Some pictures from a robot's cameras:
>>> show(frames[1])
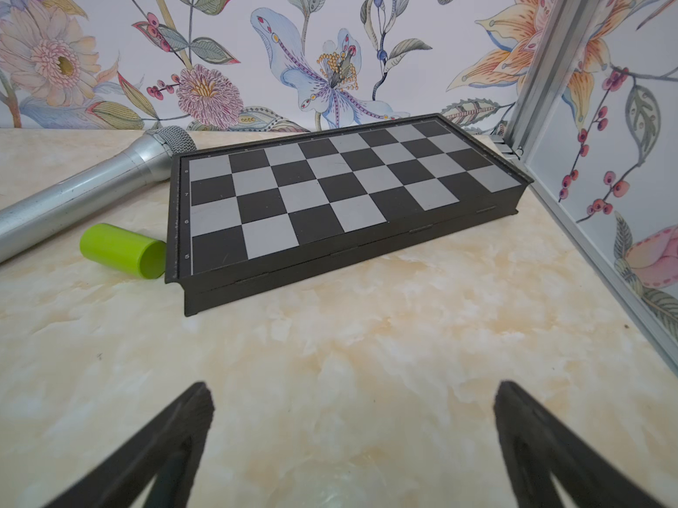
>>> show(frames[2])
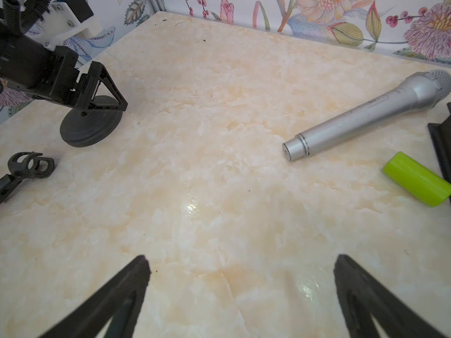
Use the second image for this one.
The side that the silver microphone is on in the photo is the right.
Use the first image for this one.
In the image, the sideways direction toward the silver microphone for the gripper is left.
